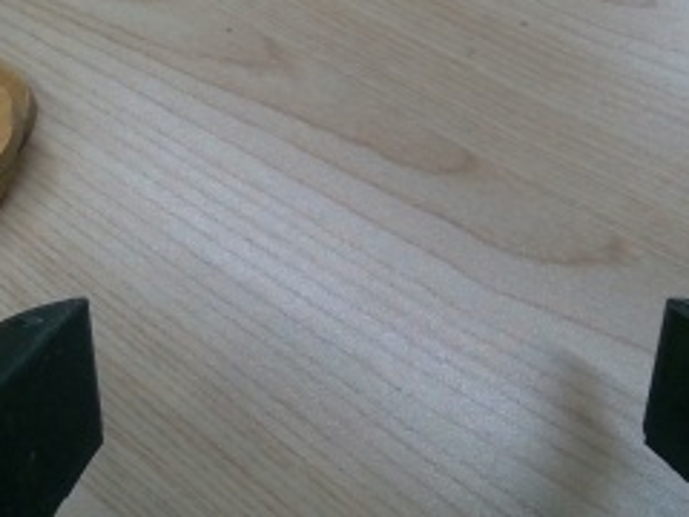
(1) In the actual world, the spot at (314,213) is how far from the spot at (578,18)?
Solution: 0.075 metres
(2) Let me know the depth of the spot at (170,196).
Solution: 0.129 metres
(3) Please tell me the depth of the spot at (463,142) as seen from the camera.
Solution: 0.132 metres
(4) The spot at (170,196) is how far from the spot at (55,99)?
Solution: 0.038 metres
